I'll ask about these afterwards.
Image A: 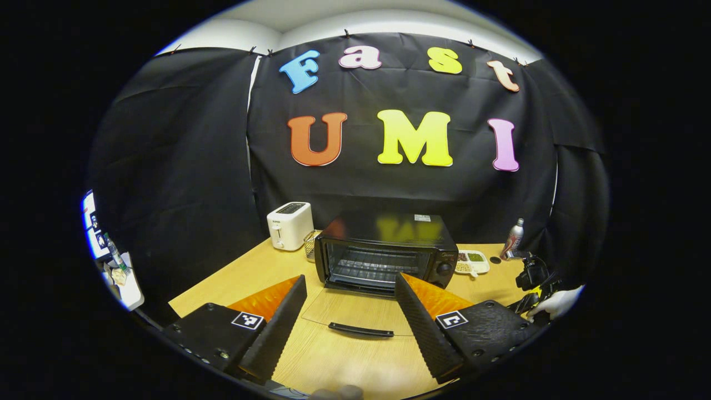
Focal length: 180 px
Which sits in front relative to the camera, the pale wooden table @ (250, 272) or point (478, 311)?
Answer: Point (478, 311).
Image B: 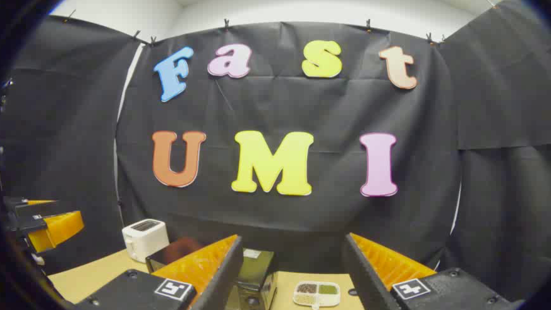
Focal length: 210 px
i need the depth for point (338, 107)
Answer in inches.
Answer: 33.6 inches.
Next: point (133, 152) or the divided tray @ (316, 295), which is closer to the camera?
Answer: The divided tray @ (316, 295).
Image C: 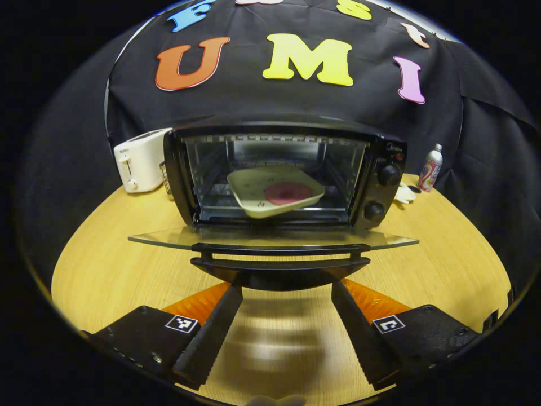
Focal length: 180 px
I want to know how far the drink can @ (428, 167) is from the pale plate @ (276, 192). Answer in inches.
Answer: 20.8 inches.
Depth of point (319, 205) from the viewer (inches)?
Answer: 11.2 inches.
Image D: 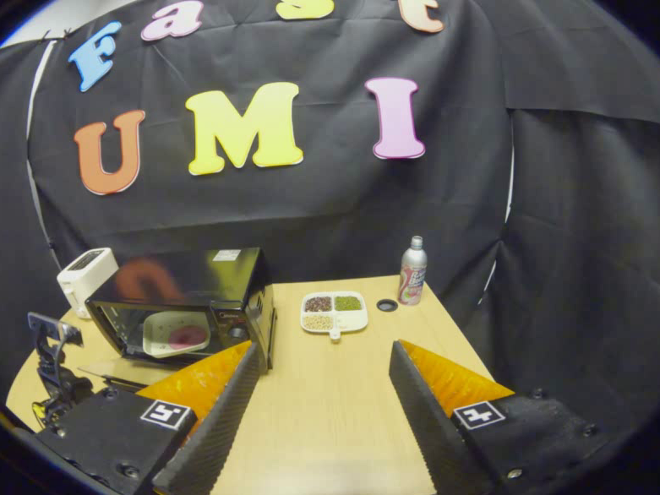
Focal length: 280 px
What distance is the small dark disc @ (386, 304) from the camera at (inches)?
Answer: 26.5 inches.
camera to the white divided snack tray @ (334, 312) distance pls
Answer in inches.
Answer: 24.8 inches.
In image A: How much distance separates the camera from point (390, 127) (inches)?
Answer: 29.8 inches.
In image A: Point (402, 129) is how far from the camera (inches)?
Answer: 29.4 inches.
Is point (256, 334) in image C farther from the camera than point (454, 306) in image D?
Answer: No.
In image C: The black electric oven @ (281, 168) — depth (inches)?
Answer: 14.3 inches.
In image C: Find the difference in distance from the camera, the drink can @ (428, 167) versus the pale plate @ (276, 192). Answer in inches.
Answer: 4.5 inches.
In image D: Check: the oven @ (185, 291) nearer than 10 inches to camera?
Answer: No.
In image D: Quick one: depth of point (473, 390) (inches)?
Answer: 3.3 inches.
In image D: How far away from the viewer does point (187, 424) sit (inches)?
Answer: 2.4 inches.
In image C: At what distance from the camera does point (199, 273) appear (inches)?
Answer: 9.1 inches.
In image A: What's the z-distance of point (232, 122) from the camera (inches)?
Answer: 27.9 inches.
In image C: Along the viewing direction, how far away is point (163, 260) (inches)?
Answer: 9.7 inches.
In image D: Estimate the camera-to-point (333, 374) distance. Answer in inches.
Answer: 18.1 inches.
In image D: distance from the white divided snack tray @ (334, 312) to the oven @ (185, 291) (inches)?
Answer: 13.8 inches.
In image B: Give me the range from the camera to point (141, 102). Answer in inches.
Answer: 34.6 inches.
